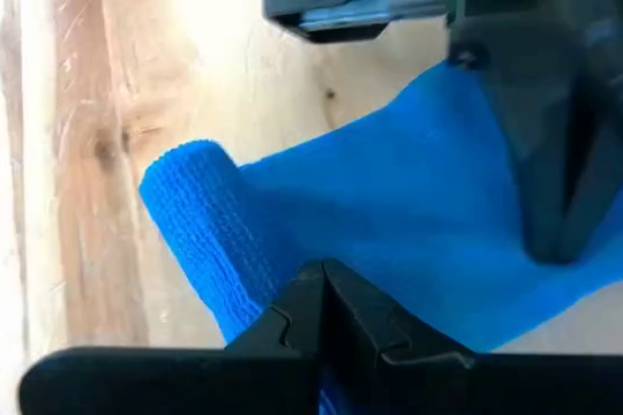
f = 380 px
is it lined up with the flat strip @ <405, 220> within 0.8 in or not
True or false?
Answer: False.
